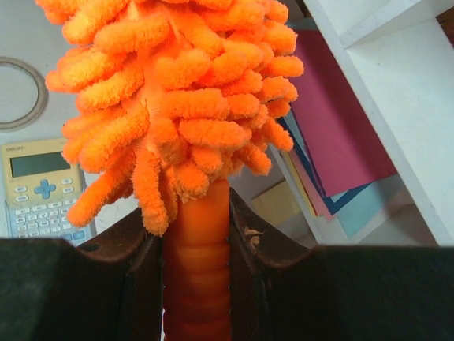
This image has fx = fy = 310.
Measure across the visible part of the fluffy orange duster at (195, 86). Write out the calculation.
True size ≈ 7.5 cm
Opposite edges: (76, 103), (302, 71)
Size in the image = √((302 − 76)² + (103 − 71)²) = 228 px
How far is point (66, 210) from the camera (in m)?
0.347
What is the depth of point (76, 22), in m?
0.090
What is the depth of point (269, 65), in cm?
10.4
